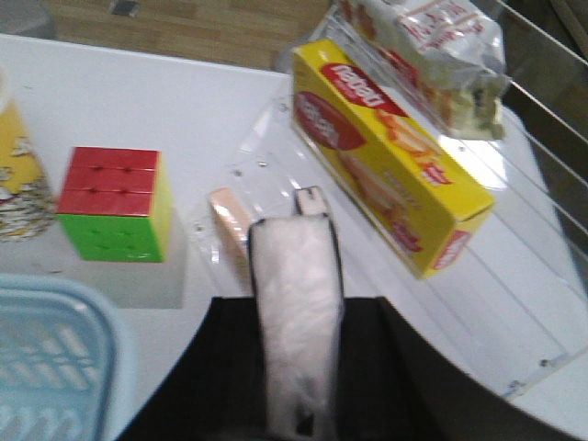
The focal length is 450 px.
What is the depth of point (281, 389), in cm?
9.4
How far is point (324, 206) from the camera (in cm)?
39.8
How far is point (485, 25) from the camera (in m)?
0.296
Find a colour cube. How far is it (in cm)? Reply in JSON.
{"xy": [115, 201], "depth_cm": 44.7}
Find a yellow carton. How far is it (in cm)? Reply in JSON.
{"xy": [421, 199], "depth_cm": 31.6}
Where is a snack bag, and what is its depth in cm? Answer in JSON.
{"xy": [442, 46], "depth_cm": 28.5}
